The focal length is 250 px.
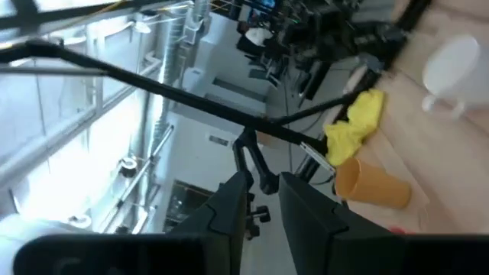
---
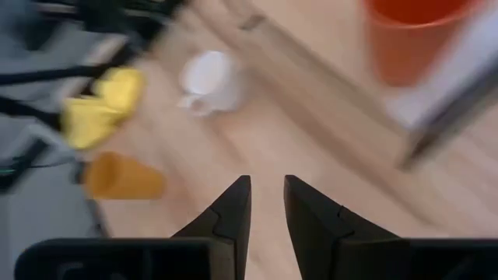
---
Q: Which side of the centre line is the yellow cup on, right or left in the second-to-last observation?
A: right
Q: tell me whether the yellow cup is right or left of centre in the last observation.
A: left
